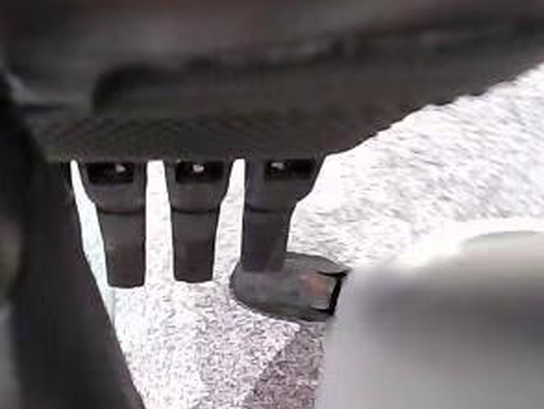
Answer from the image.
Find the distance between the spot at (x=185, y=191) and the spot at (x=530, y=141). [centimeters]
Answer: roughly 55.8 centimeters
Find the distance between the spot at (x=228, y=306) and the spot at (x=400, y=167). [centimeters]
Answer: roughly 22.2 centimeters
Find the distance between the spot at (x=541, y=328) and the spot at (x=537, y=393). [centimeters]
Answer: roughly 2.5 centimeters
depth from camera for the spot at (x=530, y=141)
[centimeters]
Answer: roughly 62.9 centimeters
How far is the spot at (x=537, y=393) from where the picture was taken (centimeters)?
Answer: roughly 16.7 centimeters
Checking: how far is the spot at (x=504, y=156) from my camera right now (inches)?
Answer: roughly 24.7 inches
